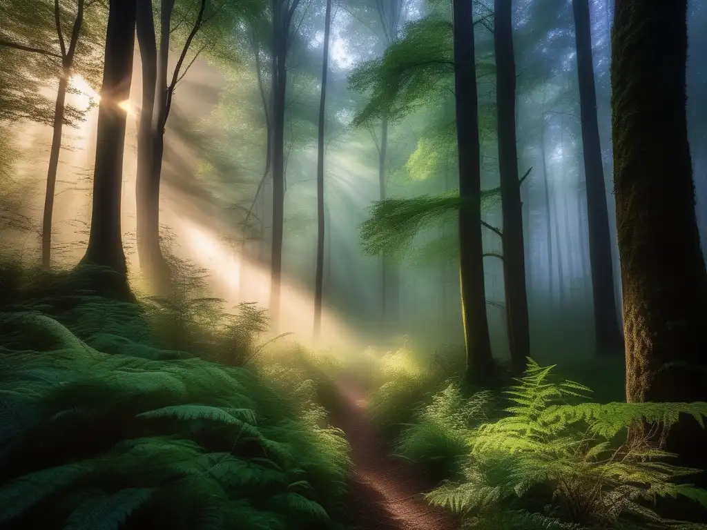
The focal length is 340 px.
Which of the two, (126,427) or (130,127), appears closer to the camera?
(126,427)

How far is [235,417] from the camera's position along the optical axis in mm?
2955

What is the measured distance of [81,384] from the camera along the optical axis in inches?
102

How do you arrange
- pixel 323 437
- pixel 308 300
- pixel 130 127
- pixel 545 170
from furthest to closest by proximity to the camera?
pixel 308 300 > pixel 545 170 > pixel 130 127 > pixel 323 437

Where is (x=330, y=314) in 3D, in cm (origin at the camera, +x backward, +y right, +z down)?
(-3019, -206, 439)

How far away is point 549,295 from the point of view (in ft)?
87.0

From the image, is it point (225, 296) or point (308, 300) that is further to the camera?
point (308, 300)

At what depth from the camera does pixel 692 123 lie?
19.6 m

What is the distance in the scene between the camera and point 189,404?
318 centimetres

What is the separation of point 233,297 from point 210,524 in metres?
27.7

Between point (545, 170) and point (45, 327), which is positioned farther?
point (545, 170)

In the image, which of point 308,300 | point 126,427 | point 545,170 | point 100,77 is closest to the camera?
point 126,427

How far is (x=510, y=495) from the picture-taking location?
10.8 feet

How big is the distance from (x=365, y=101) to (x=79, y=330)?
1738 centimetres

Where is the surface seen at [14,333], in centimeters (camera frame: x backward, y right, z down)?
(-360, -360, 73)

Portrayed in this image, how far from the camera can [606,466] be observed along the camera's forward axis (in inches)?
111

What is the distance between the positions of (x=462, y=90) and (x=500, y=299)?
1144 inches

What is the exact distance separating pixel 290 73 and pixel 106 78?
13135 mm

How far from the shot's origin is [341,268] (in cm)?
4031

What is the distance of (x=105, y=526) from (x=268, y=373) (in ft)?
14.5

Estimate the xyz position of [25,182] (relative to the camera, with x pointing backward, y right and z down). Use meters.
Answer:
(-15.38, -14.84, -3.74)

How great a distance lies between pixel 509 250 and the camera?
7.80m

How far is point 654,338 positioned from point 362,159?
75.3ft
